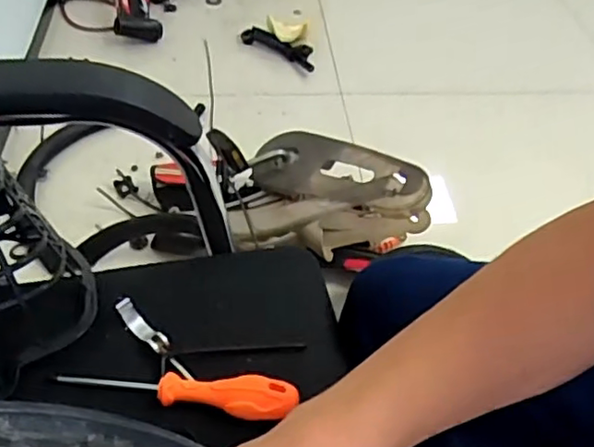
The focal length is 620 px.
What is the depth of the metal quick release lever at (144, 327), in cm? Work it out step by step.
Edges: (117, 302), (167, 353)
Physical size across the view ~ 6.0 cm
Apparent size = sqrt((167 - 117)**2 + (353 - 302)**2) = 71 px
Depth = focal length * physical size / apparent size = 620 * 6.0 / 71 = 52.4 cm
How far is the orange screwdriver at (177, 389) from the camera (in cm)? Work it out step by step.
Edges: (55, 379), (297, 389)
Physical size across the view ~ 18.6 cm
Apparent size = sqrt((297 - 55)**2 + (389 - 379)**2) = 242 px
Depth = focal length * physical size / apparent size = 620 * 18.6 / 242 = 47.7 cm
